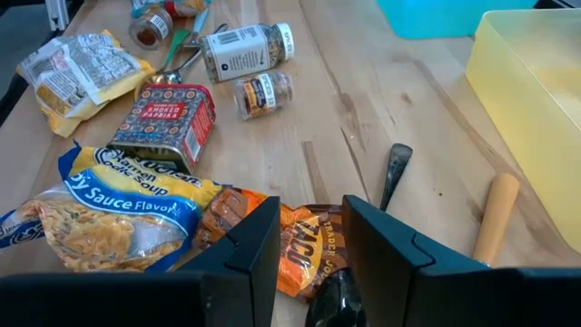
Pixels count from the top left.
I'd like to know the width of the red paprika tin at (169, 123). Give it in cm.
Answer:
approximately 7.0 centimetres
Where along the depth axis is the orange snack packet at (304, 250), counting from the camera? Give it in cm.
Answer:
approximately 21.2 centimetres
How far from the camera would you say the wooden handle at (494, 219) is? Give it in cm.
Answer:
approximately 22.4 centimetres
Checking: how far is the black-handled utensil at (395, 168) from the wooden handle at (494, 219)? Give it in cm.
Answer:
approximately 8.3 centimetres
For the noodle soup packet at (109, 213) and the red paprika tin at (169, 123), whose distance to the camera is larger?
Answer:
the red paprika tin
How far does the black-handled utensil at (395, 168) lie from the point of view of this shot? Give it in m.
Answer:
approximately 0.264 metres
